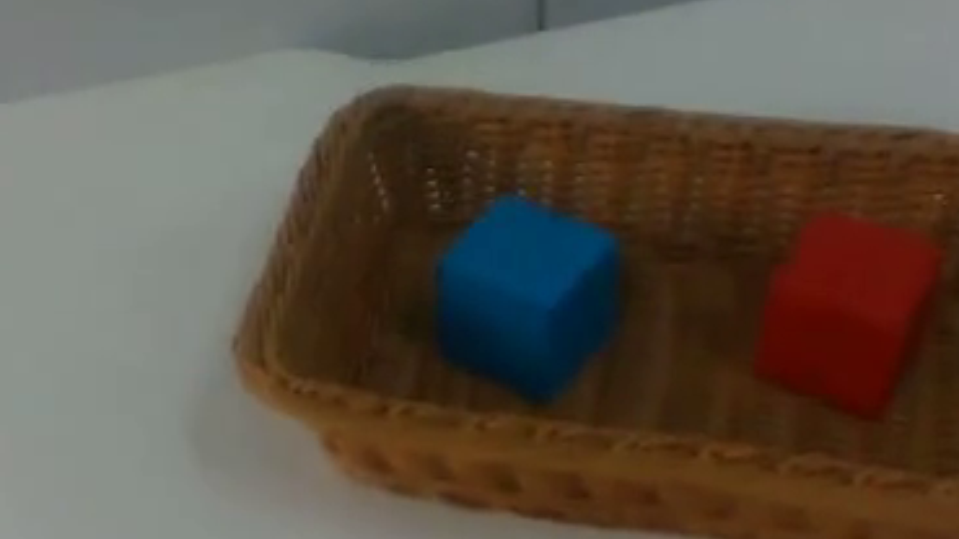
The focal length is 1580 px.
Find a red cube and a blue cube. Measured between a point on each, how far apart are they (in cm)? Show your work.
Red cube: pixel (848, 299), depth ≈ 55.9 cm
Blue cube: pixel (532, 275), depth ≈ 57.3 cm
Difference in the image plane ≈ 10.9 cm
Depth difference = 57.3 - 55.9 = 1.4 cm
Straight-line distance = sqrt(difference in the image plane^2 + depth difference^2) = sqrt(10.9^2 + 1.4^2) = 11.0 cm
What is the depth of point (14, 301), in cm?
67.2
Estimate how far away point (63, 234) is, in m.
0.703
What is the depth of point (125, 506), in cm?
58.7
